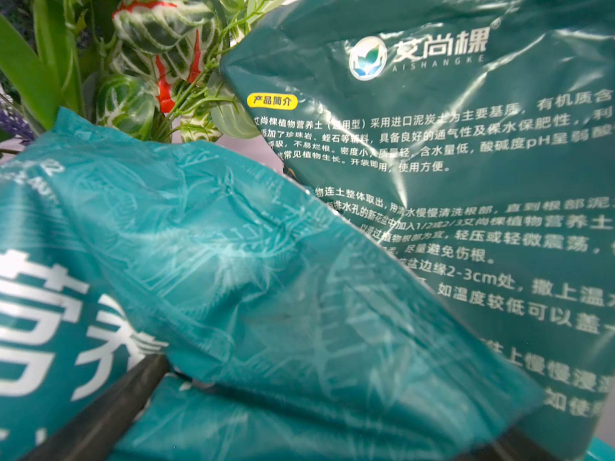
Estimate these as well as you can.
The real-world distance between pixel (x=462, y=18) and pixel (x=42, y=284) is approximately 18 cm.
In this image, the depth of pixel (x=42, y=284) is roughly 7 cm.
Of pixel (x=424, y=115) and pixel (x=565, y=180), the camera is farther from pixel (x=424, y=115).
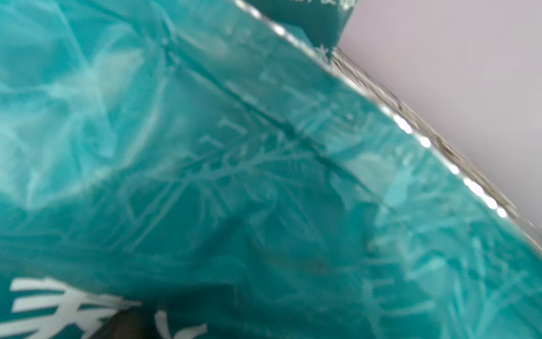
The real-world distance between pixel (x=433, y=78) and pixel (x=523, y=49) is approximately 9 cm.
In this image, the depth of pixel (x=472, y=68) is roughly 31 cm.
Of pixel (x=433, y=78) and pixel (x=478, y=28), the camera is farther from pixel (x=433, y=78).
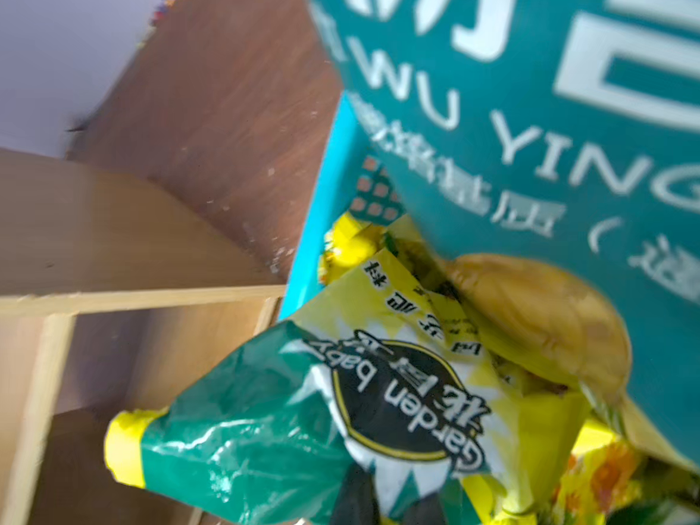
The real-world distance between pixel (x=195, y=50) and pixel (x=119, y=445) is approximately 45 cm.
In this image, the depth of pixel (x=168, y=47) is roughly 48 cm.
Of pixel (x=127, y=154) and pixel (x=224, y=5), the camera is farther from pixel (x=127, y=154).
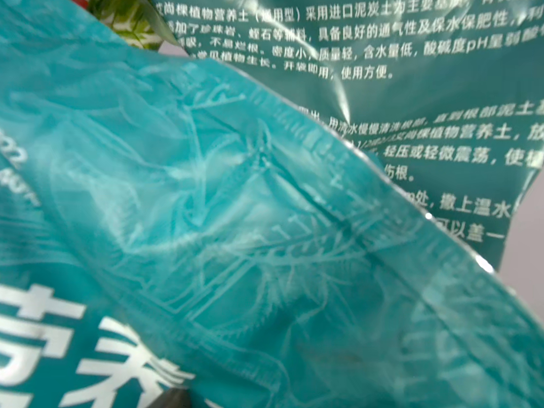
The real-world distance between pixel (x=35, y=117) and pixel (x=163, y=378) is approximately 7 cm.
In this image, the depth of pixel (x=369, y=53) is roughly 13 cm.
Of pixel (x=20, y=88) and pixel (x=223, y=15), the camera is farther from pixel (x=223, y=15).
